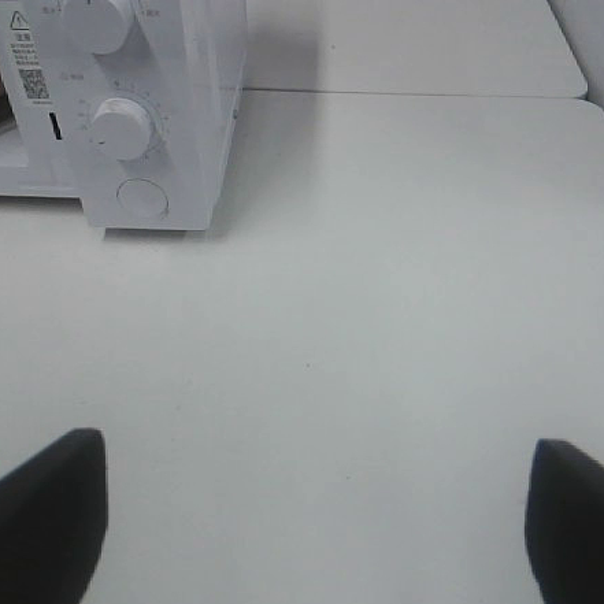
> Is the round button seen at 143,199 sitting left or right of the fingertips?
Looks like left.
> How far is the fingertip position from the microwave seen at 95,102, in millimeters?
That's about 392 millimeters.
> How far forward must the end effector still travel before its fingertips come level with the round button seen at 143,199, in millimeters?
396 millimeters along the approach axis.
